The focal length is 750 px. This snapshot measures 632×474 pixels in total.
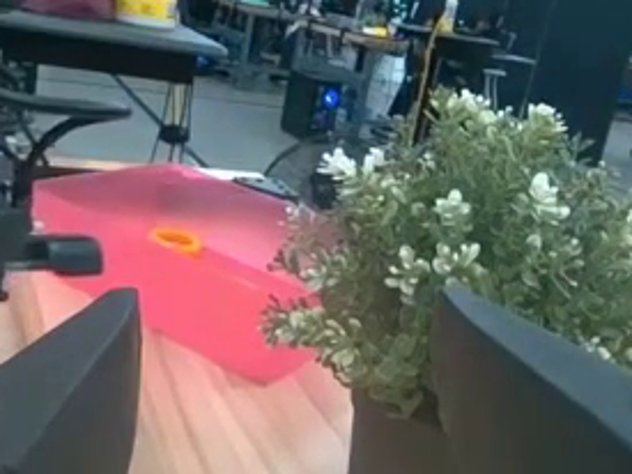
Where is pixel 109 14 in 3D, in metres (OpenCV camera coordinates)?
(-0.328, -0.351, 1.134)

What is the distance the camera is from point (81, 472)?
0.073 m

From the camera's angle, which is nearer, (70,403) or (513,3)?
(70,403)

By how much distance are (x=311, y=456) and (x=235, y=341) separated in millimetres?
99

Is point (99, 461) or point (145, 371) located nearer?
point (99, 461)

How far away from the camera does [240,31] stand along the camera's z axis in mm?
5567

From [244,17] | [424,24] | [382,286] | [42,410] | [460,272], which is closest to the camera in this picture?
[42,410]

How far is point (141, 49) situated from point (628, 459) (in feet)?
3.532

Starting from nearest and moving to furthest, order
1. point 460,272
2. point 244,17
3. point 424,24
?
point 460,272 < point 424,24 < point 244,17

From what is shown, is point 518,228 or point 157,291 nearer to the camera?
point 518,228

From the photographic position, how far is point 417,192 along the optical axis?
0.338 meters

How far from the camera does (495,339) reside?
0.299 feet

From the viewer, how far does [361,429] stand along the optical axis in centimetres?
38.3

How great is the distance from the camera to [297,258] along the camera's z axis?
1.221 feet

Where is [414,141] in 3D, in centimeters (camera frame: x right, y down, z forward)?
(4.7, -4.8, 37.6)

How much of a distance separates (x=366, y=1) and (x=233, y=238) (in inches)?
197.53

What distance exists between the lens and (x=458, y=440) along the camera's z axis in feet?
0.335

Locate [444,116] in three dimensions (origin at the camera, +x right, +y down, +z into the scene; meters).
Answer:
(0.058, -0.056, 0.352)

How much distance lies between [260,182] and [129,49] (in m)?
0.318

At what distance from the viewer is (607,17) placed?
535.2 cm

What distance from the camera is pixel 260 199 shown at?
70.4 cm

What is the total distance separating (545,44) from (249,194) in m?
5.033
